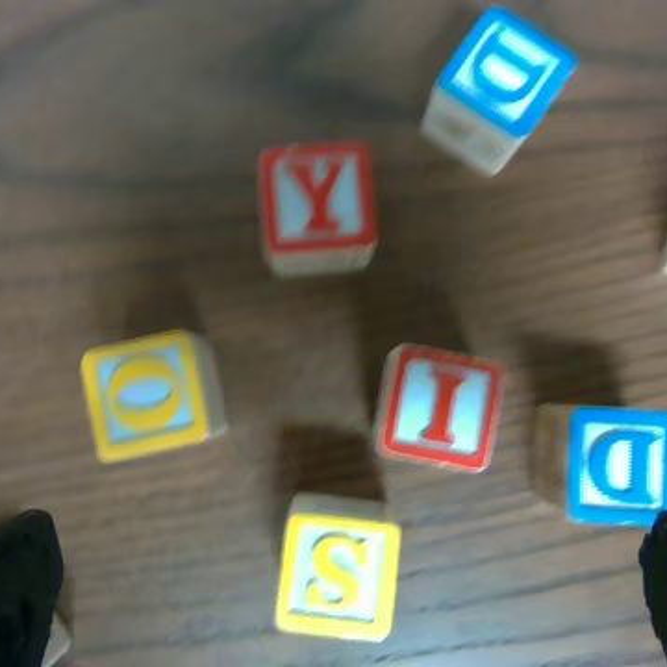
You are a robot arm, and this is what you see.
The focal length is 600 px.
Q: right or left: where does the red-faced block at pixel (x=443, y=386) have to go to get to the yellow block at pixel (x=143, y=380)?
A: left
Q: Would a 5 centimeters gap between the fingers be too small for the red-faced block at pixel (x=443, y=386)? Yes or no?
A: No.
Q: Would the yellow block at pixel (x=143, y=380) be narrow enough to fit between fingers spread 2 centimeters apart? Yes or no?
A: No.
